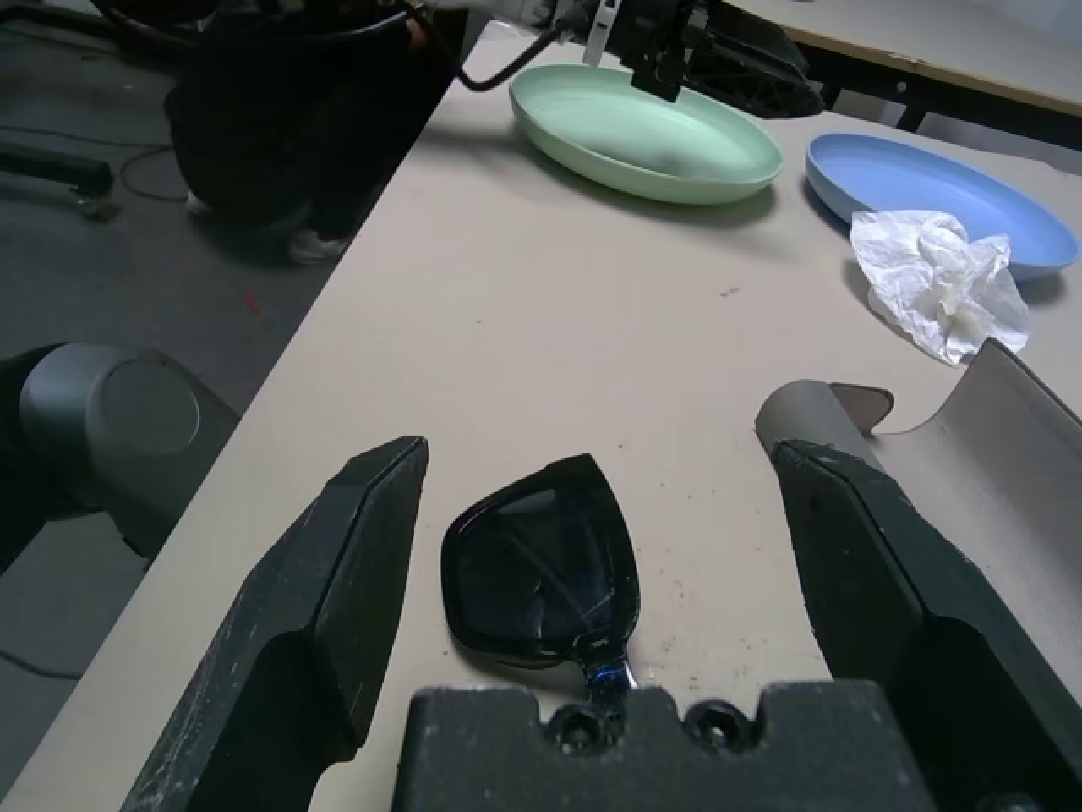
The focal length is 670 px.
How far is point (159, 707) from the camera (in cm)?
15.3
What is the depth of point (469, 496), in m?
0.216
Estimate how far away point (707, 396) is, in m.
0.279
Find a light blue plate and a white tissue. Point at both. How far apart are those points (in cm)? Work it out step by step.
Light blue plate: at (863, 173), depth ≈ 50.6 cm
White tissue: at (940, 286), depth ≈ 33.6 cm
Offset in the image plane ≈ 12.6 cm
Depth offset = 50.6 - 33.6 = 17.0 cm
Total distance = sqrt(offset in the image plane^2 + depth offset^2) = sqrt(12.6^2 + 17.0^2) = 21.2 cm
